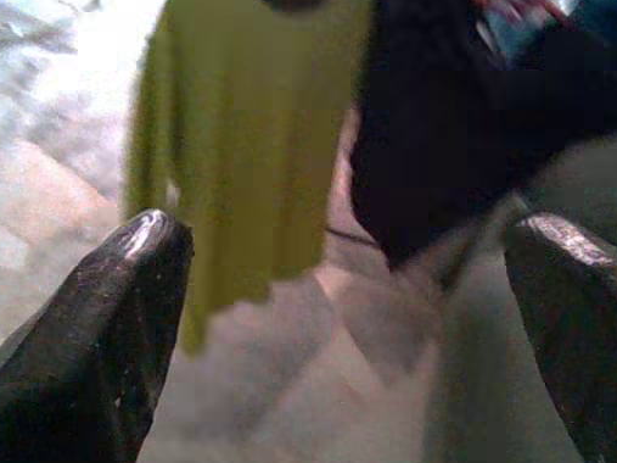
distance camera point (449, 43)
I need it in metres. 0.506 meters
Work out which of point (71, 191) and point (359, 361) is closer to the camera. Point (359, 361)
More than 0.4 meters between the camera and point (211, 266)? Yes
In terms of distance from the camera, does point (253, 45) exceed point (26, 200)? No
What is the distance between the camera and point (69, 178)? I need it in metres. 1.195 meters
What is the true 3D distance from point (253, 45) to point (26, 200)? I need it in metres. 0.848 meters
